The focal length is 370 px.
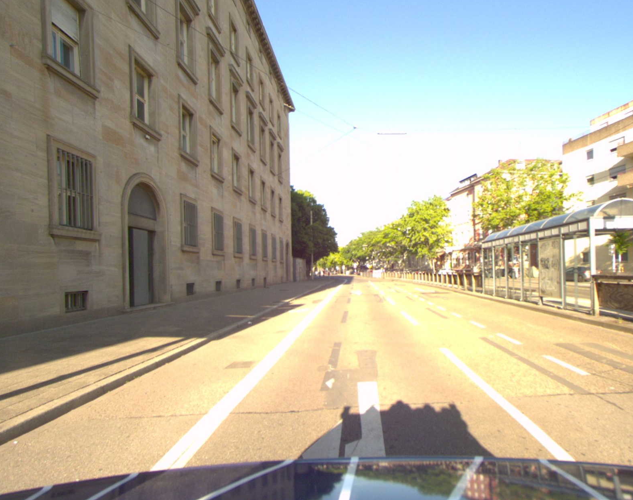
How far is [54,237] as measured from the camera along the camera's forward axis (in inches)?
384

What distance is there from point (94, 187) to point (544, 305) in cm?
1507

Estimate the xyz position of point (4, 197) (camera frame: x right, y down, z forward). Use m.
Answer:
(-6.51, -1.08, 8.64)

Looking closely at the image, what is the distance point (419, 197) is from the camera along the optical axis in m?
66.3

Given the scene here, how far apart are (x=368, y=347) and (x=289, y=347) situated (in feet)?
5.68

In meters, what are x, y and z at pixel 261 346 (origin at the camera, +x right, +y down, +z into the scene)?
(-1.18, 2.20, 8.39)

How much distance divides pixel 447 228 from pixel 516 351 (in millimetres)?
58427

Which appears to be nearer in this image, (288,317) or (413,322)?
(413,322)

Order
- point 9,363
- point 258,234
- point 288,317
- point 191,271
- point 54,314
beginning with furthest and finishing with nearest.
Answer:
point 258,234, point 191,271, point 288,317, point 54,314, point 9,363

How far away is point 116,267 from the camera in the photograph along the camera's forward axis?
12063 mm

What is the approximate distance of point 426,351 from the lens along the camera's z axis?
6961 millimetres

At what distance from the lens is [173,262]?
15.6m

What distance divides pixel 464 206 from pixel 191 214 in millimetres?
56822

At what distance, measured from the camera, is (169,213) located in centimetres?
1543

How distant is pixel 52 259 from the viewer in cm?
973

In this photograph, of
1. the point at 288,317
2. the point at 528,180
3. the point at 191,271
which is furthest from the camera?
the point at 528,180

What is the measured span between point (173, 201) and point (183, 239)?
1.62 metres

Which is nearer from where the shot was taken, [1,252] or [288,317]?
[1,252]

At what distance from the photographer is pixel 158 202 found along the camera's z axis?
14.7 m

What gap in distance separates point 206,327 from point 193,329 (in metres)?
0.36

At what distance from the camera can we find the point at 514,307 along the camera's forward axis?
1229 cm

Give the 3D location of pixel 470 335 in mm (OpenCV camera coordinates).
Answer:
(3656, 2014, 8161)
